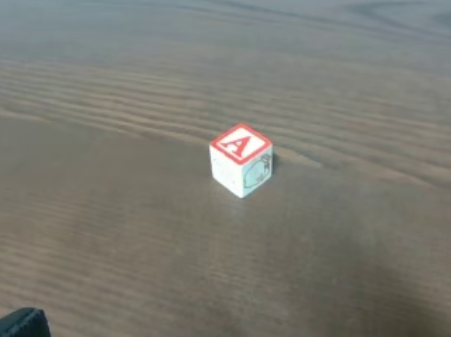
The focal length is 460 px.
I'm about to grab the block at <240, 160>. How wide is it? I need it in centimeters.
approx. 4.6 cm
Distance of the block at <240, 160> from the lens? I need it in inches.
approx. 11.1 in
